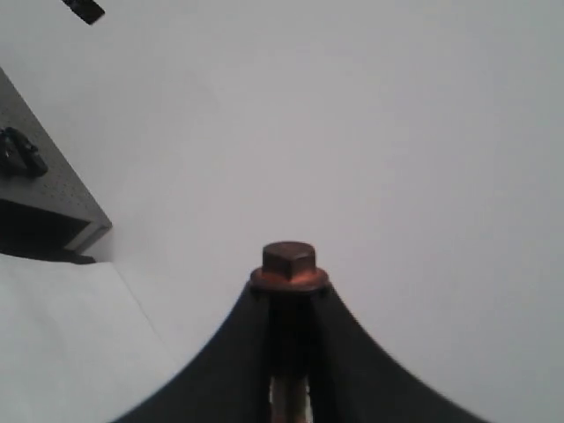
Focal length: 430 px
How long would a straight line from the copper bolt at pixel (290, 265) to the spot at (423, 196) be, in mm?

691 mm

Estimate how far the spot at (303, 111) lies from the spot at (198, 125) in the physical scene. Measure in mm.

216 mm

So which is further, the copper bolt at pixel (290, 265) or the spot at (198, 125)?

The spot at (198, 125)

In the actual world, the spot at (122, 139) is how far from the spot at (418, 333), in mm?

685 mm

